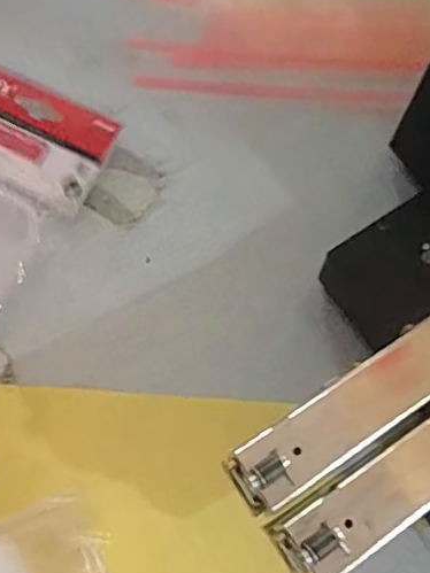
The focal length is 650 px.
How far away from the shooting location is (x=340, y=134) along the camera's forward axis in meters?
0.401

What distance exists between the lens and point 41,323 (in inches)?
14.29

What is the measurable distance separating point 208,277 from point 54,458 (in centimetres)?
13.1

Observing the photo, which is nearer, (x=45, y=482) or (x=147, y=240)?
(x=45, y=482)

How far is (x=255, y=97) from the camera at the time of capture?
419 mm

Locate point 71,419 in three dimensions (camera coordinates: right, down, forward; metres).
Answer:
(-0.076, 0.071, 0.346)

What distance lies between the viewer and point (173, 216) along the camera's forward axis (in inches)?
15.39

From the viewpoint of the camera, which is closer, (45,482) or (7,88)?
(45,482)

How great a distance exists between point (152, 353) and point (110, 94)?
0.171m

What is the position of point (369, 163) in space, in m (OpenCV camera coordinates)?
(0.093, -0.074, 0.390)

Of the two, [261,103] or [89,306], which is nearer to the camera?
[89,306]

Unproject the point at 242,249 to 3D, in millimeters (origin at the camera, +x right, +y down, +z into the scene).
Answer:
(16, -22, 384)

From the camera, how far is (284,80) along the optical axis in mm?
421

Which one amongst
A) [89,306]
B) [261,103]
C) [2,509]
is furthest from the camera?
[261,103]

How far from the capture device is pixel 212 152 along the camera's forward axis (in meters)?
0.406

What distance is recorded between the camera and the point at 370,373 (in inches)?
9.76

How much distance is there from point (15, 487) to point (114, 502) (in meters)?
0.052

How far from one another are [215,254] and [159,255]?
0.033 metres

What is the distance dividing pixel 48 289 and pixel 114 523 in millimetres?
132

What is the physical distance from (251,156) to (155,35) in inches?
4.33

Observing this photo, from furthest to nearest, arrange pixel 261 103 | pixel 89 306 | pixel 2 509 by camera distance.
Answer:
pixel 261 103 > pixel 89 306 > pixel 2 509

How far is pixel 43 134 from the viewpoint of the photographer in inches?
15.43

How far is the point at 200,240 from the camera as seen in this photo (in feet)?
1.266
